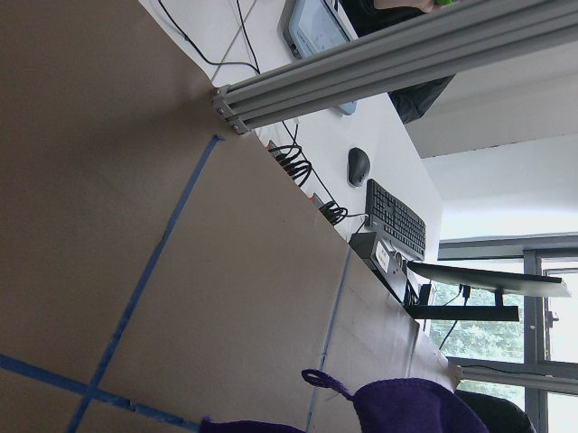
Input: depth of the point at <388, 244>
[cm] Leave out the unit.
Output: 124.4
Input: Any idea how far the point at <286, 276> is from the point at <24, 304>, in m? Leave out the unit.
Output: 0.386
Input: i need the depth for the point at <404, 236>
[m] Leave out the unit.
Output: 1.345
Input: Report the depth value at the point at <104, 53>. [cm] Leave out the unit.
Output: 44.9
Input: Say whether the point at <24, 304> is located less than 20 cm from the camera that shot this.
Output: nope
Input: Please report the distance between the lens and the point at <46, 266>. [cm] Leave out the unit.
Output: 38.4
